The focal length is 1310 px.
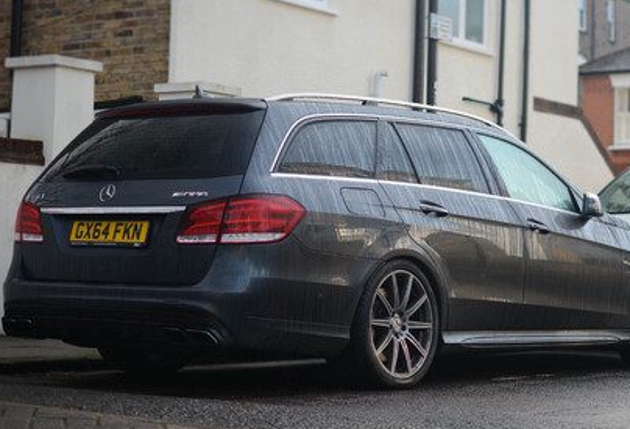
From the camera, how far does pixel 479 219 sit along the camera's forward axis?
27.3 feet

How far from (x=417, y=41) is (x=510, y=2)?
9.72ft

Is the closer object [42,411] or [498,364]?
[42,411]

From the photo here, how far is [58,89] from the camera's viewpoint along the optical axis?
1127 cm

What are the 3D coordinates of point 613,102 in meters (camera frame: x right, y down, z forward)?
(10.81, -4.07, 46.99)

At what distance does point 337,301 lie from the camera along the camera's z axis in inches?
285

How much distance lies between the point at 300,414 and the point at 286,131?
66.3 inches

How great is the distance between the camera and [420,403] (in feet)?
23.5

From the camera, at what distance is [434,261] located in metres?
7.84

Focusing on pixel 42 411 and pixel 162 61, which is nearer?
pixel 42 411

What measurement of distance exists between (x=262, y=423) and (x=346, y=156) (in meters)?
2.07

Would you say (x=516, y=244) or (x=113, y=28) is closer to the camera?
(x=516, y=244)

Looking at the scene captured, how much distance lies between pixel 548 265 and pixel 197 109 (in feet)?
9.20

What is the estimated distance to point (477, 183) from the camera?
8531mm

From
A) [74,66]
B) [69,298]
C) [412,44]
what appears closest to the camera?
[69,298]

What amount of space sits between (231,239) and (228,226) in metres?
0.07

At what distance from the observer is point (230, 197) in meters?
6.93

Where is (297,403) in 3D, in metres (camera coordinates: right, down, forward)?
(-0.10, 1.01, 7.02)

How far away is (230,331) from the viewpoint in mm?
6826

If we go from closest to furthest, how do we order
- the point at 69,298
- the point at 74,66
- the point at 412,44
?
the point at 69,298 < the point at 74,66 < the point at 412,44

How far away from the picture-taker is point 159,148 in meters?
7.40

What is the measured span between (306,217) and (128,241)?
97 cm

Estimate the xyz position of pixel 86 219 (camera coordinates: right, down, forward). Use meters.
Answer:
(-1.27, 0.03, 7.35)
